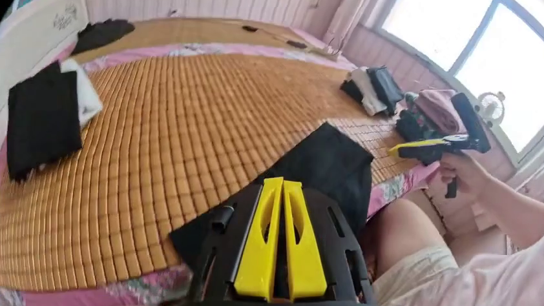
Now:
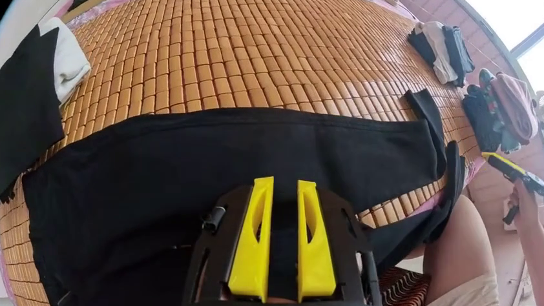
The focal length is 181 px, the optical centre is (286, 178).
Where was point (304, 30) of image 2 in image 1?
[252, 92]
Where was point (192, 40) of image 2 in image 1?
[174, 100]
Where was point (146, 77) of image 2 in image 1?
[143, 121]
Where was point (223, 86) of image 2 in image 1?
[193, 130]
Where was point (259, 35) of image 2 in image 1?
[219, 97]
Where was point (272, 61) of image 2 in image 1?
[226, 114]
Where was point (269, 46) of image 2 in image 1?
[225, 105]
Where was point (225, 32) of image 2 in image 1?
[196, 96]
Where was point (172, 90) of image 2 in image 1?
[161, 132]
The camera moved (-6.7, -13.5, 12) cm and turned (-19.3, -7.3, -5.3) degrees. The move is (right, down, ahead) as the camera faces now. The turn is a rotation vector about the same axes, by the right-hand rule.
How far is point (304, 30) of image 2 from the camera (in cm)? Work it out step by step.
Same point in image 1: (252, 92)
Lens distortion: too large to triangulate
Depth by eye ≈ 39.0 cm
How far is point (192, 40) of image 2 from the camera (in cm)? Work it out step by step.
Same point in image 1: (174, 100)
Lens distortion: too large to triangulate
Depth by eye ≈ 29.5 cm
